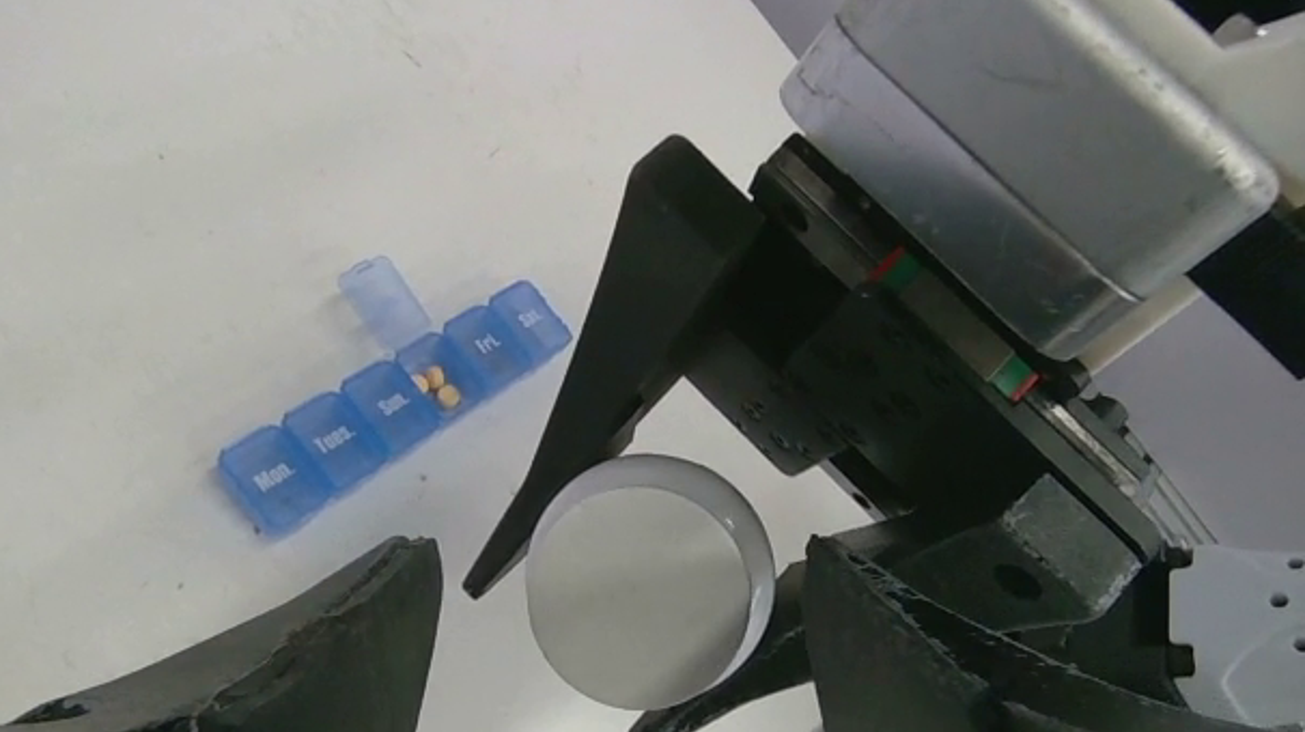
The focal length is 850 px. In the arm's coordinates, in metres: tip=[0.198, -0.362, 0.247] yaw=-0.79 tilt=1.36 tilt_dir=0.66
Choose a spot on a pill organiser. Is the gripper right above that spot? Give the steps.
Pill organiser: at (349, 431)
Going straight down, the gripper lands at: (617, 554)
Offset right in the image ≈ -0.024 m
Offset up in the image ≈ 0.109 m
Image right, in the arm's axes = (cos(yaw), sin(yaw)) = (cos(-0.79), sin(-0.79)) = (0.704, -0.710)
Image up, in the arm's axes = (-sin(yaw), cos(yaw)) = (0.710, 0.704)
Move = offset right × image right + offset up × image up = -0.024 × (0.704, -0.710) + 0.109 × (0.710, 0.704) = (0.060, 0.094) m
New position = tip + move = (0.198, -0.362) + (0.060, 0.094) = (0.258, -0.268) m
Distance to move = √(0.060² + 0.094²) = 0.112 m
Lined up (within 0.02 m)? 0.112 ≥ 0.02, so no
